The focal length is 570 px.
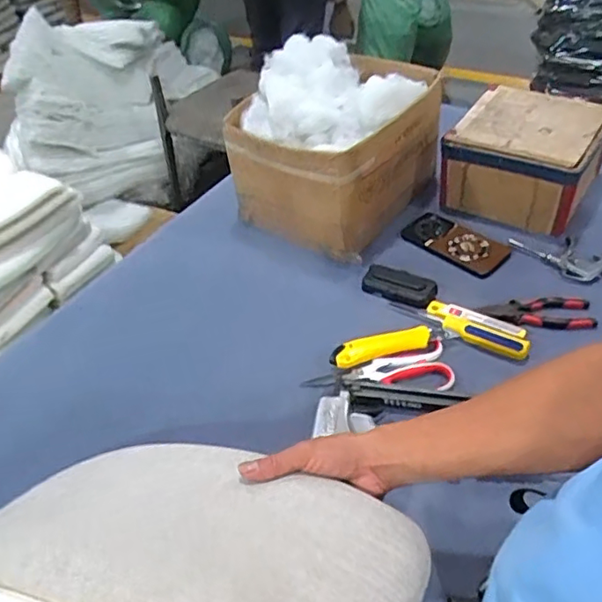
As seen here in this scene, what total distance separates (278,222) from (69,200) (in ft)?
2.26

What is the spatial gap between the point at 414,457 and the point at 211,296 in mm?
528

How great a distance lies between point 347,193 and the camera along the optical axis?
83.2cm

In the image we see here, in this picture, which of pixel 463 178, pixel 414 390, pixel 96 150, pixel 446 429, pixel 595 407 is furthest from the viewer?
pixel 96 150

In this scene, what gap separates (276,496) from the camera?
49.0cm

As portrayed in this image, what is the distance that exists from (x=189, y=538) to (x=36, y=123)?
2189 millimetres

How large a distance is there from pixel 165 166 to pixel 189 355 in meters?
1.72

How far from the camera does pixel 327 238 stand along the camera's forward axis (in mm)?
892

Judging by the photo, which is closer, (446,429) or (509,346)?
(446,429)

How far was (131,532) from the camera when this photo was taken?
47.5 cm

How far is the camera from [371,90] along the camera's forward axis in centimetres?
85.4

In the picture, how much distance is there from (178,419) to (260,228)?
1.320 ft

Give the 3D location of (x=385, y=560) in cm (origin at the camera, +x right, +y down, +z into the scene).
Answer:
(6.2, 19.0, 42.0)

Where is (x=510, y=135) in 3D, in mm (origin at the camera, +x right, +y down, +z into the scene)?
(330, -260, 898)

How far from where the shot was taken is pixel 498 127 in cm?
91.8

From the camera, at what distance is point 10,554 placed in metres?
0.48

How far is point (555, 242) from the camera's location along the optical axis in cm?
88.9

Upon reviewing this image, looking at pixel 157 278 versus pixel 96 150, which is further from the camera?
pixel 96 150

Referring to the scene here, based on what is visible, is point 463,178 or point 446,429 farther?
point 463,178

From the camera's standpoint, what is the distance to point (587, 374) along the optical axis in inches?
16.54

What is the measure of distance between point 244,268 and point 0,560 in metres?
0.57

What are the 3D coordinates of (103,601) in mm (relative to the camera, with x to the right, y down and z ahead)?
(-142, 215, 410)

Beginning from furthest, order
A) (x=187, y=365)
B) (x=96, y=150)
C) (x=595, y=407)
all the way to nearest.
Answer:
(x=96, y=150), (x=187, y=365), (x=595, y=407)
